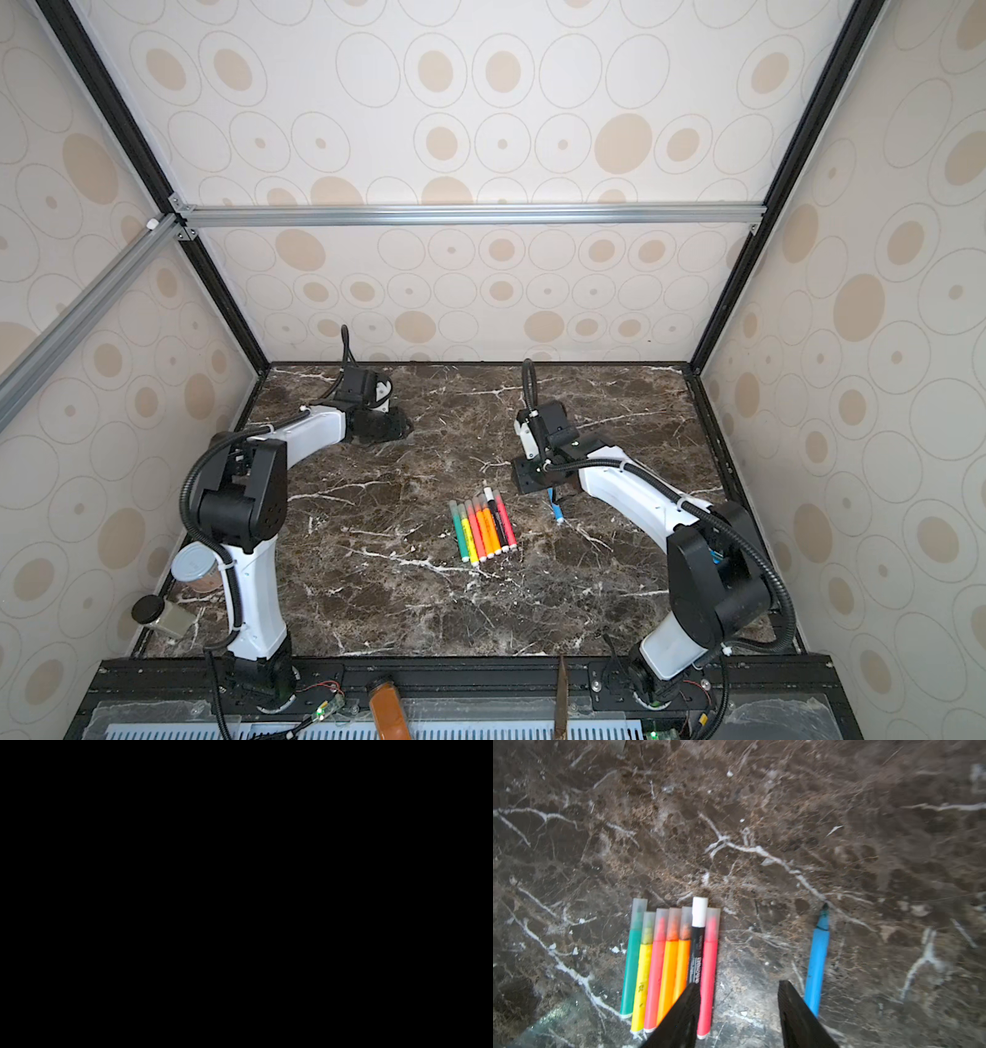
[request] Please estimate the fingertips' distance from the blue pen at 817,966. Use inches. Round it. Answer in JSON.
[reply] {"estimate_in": 4}
